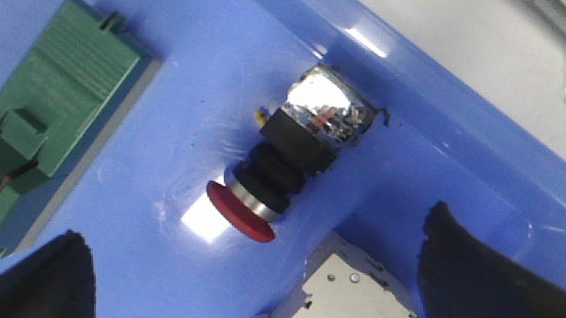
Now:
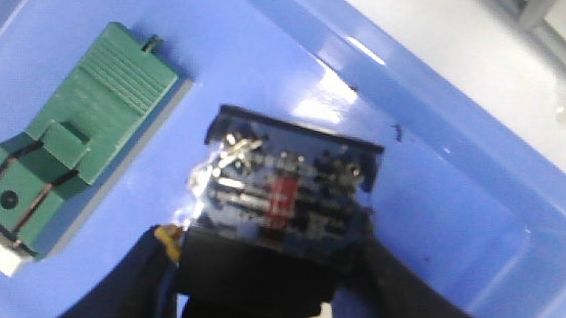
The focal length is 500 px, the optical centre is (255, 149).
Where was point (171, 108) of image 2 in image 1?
[139, 93]
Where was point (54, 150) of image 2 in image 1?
[12, 140]
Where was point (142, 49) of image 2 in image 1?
[101, 27]
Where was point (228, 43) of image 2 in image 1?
[200, 20]
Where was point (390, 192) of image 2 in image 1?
[377, 182]
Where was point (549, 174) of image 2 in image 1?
[550, 163]
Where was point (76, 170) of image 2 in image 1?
[35, 161]
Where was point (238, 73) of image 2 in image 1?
[211, 53]
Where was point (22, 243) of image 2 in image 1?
out of view
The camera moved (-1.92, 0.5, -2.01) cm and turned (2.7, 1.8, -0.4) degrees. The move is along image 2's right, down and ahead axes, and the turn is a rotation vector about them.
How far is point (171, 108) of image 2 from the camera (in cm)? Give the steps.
Match in image 1: (139, 93)
Lens distortion: small
Corrected for the turn = (139, 93) rotated by (-2.7, -1.8, 0.4) degrees = (123, 116)
Shift in x = 123 - 171 = -48 px
Pixels from centre = 123 - 255 = -132 px
Depth = (focal length * move right - pixels from centre * move ahead) / shift = (500 * (-1.92) - (-132) * (-2.01)) / (-48) = (-960 - 265.32) / (-48) = -1225.32 / (-48) = 25.5 cm
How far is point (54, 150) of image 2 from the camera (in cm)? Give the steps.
Match in image 1: (12, 140)
Lens distortion: small
Corrected for the turn = (12, 140) rotated by (-2.7, -1.8, 0.4) degrees = (-8, 162)
Shift in x = -8 - 54 = -62 px
Pixels from centre = -8 - 255 = -263 px
Depth = (focal length * move right - pixels from centre * move ahead) / shift = (500 * (-1.92) - (-263) * (-2.01)) / (-62) = (-960 - 528.63) / (-62) = -1488.63 / (-62) = 24.0 cm
